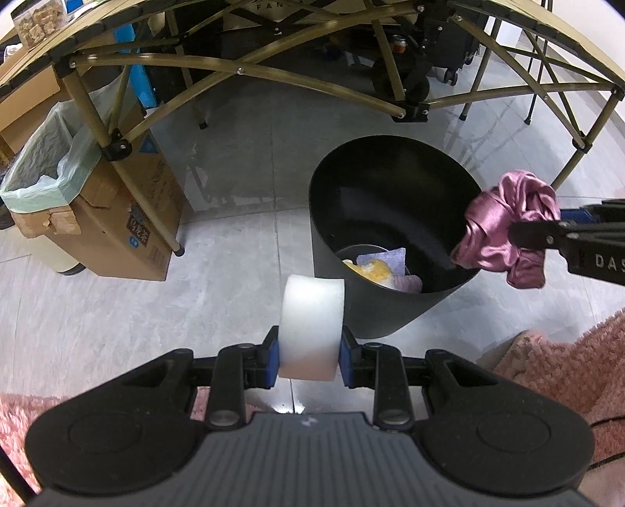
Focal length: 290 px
Question: Of point 283,74 and point 231,239, is the latter farther from the camera? Reply YES or NO.
Answer: YES

Question: Depth estimate for point 131,295, please. (in cm)
Answer: 55.0

Question: What distance is point 399,342 from the camera at in cm?
Answer: 50.7

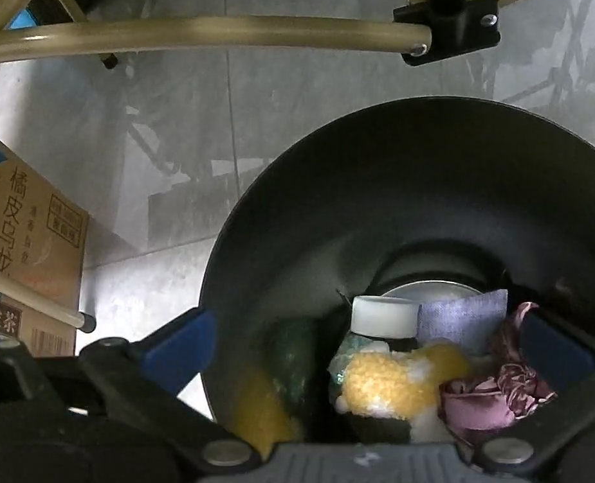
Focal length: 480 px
Question: Of point 82,198 and point 442,460, is the latter farther from the camera? Reply YES or NO.
Answer: NO

Question: Depth estimate for point 237,21, please. (in cm)
Answer: 17.9

Question: What distance is point 94,43 from the camera at in cm?
Answer: 17.1

